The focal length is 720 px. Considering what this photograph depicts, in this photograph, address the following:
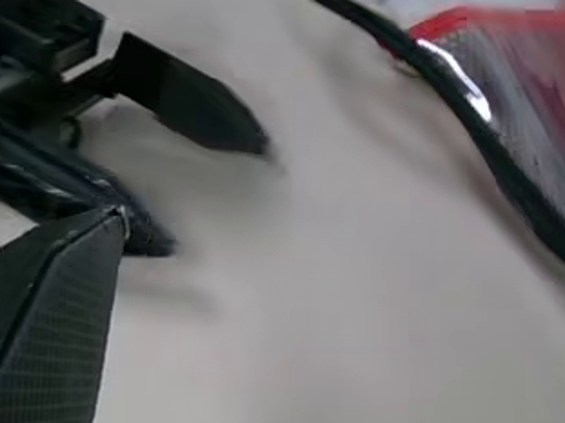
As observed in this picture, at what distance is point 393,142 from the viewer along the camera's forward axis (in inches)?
11.73

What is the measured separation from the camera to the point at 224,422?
203 mm

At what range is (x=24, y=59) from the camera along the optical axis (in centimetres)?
24.5

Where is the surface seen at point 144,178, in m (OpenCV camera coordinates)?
(-0.053, -0.013, 0.273)

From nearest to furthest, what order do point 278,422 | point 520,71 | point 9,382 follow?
point 9,382 → point 278,422 → point 520,71

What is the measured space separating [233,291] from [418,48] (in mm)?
128

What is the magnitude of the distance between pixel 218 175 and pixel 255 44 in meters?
0.094

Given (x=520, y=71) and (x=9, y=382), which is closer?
(x=9, y=382)

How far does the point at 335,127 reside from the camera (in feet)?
0.989

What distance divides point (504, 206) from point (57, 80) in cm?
17.4

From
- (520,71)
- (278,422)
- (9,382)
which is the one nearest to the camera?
(9,382)

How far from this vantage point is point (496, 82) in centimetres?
28.9

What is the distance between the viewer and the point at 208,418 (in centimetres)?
20.4

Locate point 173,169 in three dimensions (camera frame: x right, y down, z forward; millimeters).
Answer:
(-42, -16, 277)

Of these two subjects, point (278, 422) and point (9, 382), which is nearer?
point (9, 382)

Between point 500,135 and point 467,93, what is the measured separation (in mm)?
21

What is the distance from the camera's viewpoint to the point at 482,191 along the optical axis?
0.280 meters

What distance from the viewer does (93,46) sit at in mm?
267

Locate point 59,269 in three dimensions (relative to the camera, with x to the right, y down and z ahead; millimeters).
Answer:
(-24, 6, 78)

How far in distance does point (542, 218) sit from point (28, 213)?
6.92 inches

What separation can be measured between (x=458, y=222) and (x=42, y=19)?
0.169 m

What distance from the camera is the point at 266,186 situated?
0.274m
